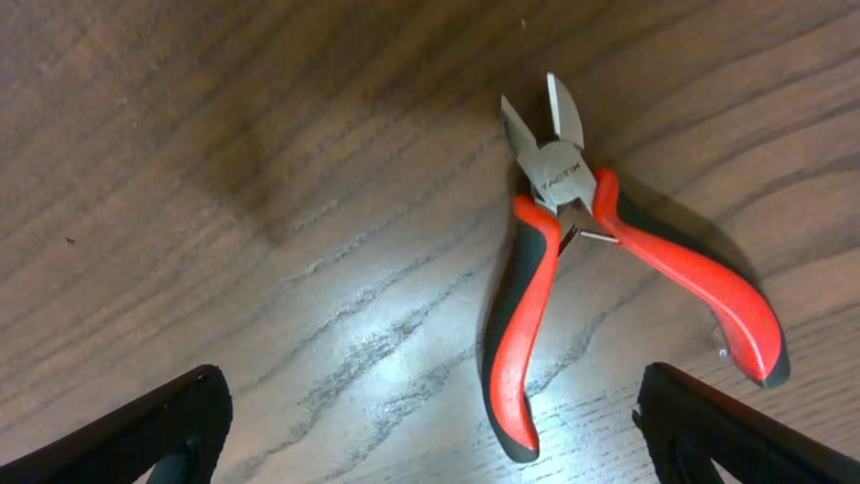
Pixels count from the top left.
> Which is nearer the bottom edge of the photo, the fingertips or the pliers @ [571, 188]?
The fingertips
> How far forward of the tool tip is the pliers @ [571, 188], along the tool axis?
3 cm
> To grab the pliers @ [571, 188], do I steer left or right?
Right
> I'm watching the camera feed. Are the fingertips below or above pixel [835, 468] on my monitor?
Above
